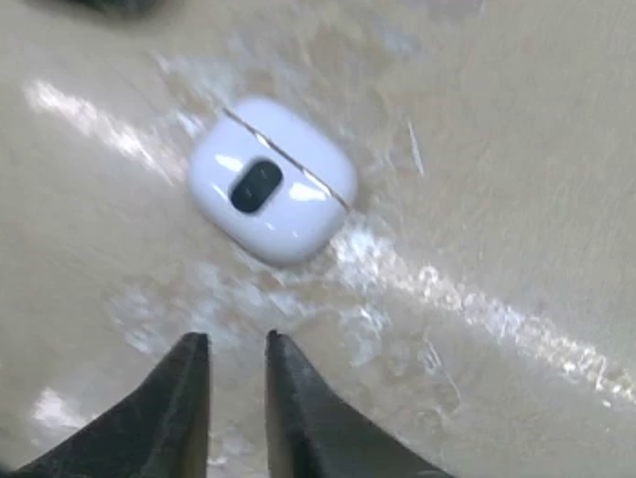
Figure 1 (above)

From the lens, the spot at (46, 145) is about 254 mm away.
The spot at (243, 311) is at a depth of 245 mm.
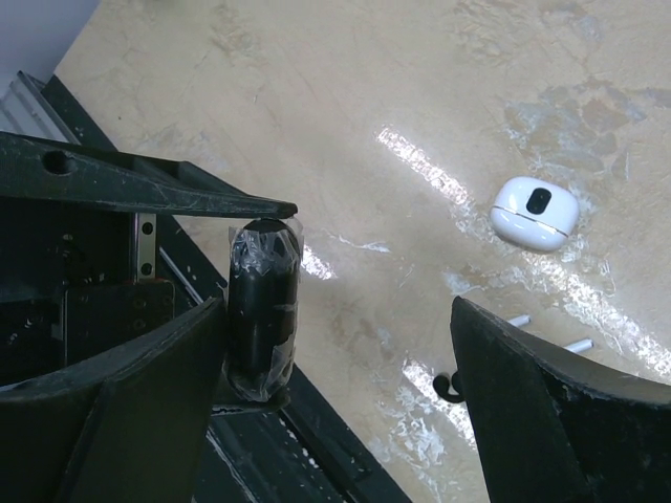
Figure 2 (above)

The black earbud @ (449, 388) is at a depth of 300 mm.
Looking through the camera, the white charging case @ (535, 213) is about 274 mm away.
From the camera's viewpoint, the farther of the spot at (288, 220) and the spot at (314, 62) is the spot at (314, 62).
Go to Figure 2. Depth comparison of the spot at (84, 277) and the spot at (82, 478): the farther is the spot at (84, 277).
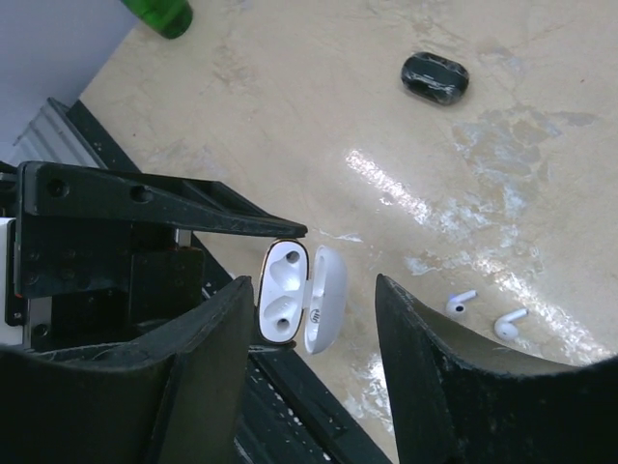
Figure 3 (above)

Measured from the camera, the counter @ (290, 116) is 432 mm away.
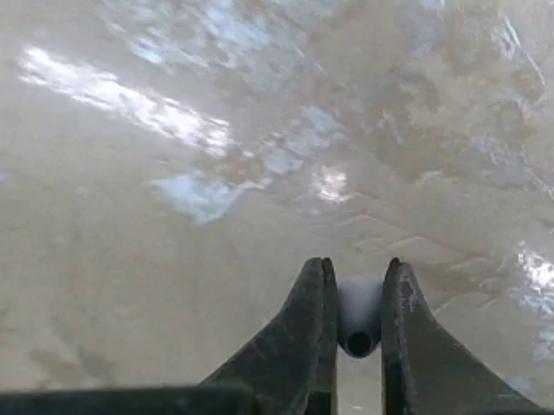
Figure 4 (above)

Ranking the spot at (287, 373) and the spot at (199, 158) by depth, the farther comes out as the spot at (199, 158).
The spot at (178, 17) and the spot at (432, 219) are 91 mm apart.
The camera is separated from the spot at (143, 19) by 191 mm.
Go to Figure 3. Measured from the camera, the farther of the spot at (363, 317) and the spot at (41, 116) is the spot at (41, 116).
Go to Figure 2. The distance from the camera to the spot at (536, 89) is 307 mm.
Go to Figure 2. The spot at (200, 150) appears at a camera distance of 416 mm.
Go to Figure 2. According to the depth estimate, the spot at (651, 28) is 284 mm from the camera.
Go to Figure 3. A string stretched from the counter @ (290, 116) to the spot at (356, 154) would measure 97 mm.
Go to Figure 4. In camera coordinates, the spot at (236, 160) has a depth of 195 mm.
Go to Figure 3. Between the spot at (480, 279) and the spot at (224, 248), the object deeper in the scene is the spot at (224, 248).
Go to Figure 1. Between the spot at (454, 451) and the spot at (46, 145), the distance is 178 mm.
